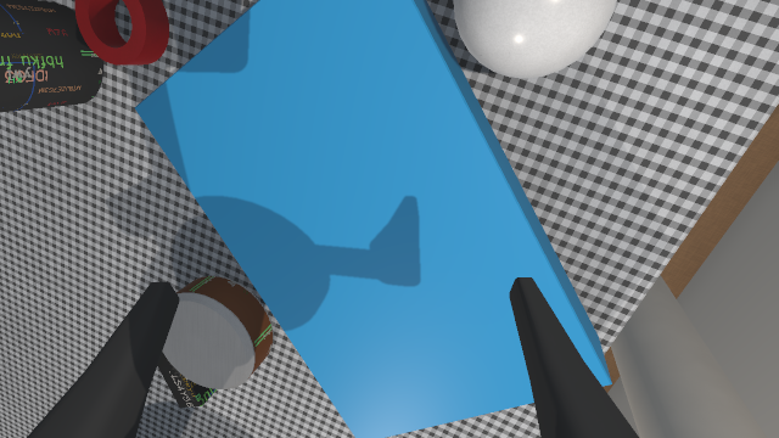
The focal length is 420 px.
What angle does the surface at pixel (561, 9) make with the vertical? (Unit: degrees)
67°
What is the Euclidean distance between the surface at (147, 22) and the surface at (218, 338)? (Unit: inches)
8.3 in
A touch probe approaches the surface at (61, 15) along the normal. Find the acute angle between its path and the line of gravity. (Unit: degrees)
90°
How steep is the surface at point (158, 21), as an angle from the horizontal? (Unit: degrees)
90°
